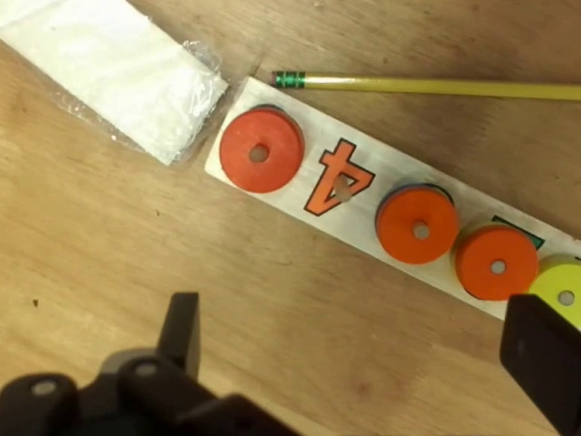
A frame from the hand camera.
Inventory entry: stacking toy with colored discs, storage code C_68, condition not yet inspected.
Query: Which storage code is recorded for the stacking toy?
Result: The recorded storage code is C_68.
Query: How far are the peg board at <387, 162> and the point at <178, 327> from each other (millimeters)?
Result: 180 millimetres
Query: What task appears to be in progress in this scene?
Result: A robotic or hand-held gripper appears to be positioned to handle colored discs on a pegged wooden toy.
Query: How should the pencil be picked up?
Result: Grip it gently around its shaft.
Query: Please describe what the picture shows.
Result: The picture shows a wooden surface holding a pegged board with red, orange and yellow discs, a yellow pencil and a white item in clear plastic wrapping, with black gripper parts visible at the lower edge.
